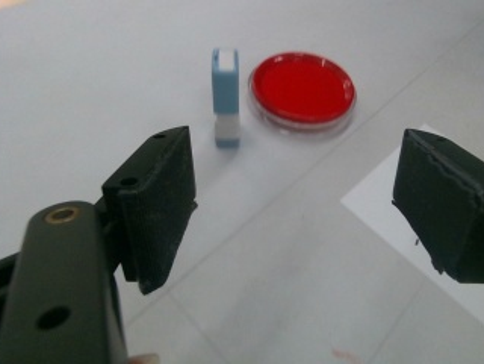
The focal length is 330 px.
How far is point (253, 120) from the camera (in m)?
0.233
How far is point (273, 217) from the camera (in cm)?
19.1
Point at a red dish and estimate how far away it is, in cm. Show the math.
Location: (302, 90)
Endpoints: (251, 80), (353, 95)
Size in the image = √((353 - 251)² + (95 - 80)²) = 103 px
Actual size ≈ 7.4 cm
Distance = focal length × actual size / size in the image = 330 × 7.4 / 103 = 23.7 cm
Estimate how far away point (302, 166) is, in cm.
21.4
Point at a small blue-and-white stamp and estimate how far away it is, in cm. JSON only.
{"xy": [228, 94], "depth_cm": 18.4}
